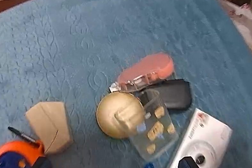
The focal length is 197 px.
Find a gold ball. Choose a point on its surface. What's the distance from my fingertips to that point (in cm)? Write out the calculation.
Where the fingertips would meet: at (113, 159), depth ≈ 13.1 cm
Gold ball: at (117, 114), depth ≈ 21.3 cm
Ahead = object depth - fingertip depth = 21.3 - 13.1 = 8.2 cm
Right of the fingertips ≈ 0.5 cm
Down from the fingertips ≈ -2.7 cm
Total distance = √(ahead² + right² + down²) = √(8.2² + 0.5² + (-2.7)²) = 8.6 cm
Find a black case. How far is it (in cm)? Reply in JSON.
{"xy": [173, 93], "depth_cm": 21.6}
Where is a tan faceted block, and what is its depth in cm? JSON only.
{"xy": [49, 125], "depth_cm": 20.6}
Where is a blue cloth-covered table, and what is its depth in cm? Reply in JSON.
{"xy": [48, 53], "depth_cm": 25.4}
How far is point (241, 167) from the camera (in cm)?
21.3
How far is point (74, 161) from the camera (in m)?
0.219
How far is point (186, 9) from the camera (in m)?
0.275
